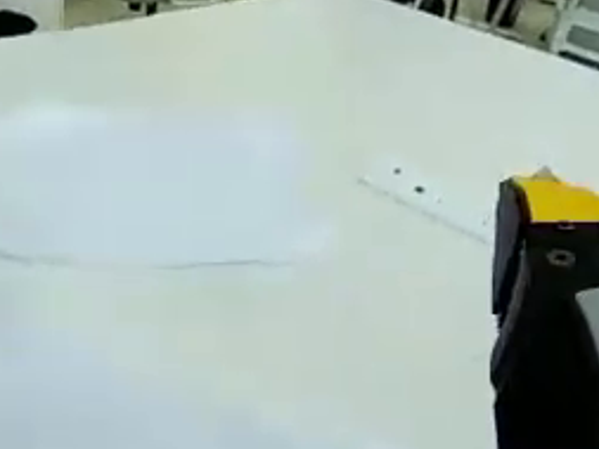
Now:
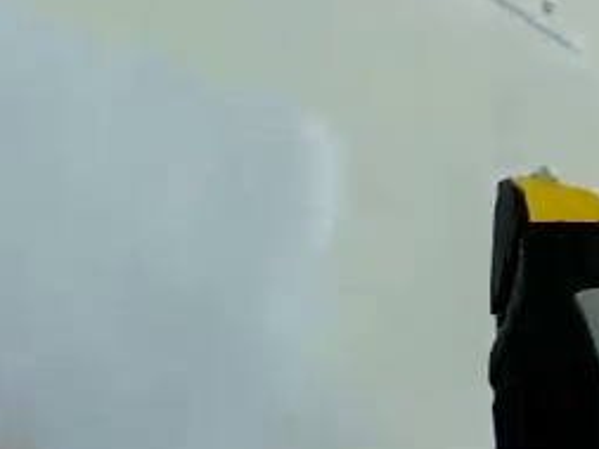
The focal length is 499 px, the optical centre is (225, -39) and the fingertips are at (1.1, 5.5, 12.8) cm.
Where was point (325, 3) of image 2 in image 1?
[370, 315]
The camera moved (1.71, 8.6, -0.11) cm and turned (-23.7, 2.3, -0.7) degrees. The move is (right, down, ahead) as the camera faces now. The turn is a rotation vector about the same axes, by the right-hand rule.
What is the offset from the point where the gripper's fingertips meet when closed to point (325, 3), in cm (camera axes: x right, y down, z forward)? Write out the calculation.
Same point in image 1: (370, 315)
Lens distortion: too large to triangulate
Estimated depth ≈ 33.1 cm
Right of the camera = (x - centre x) × depth / focal length = (325 - 225) × 33.1 / 499 = 6.6 cm
Down from the camera = (y - centre y) × depth / focal length = (3 - (-39)) × 33.1 / 499 = 2.8 cm
From the fingertips = (right, down, depth) - fingertips = (6.6, 2.8, 33.1) - (1.1, 5.5, 12.8) = (5.5, -2.7, 20.3) cm
Is that point where the fingertips would close? no
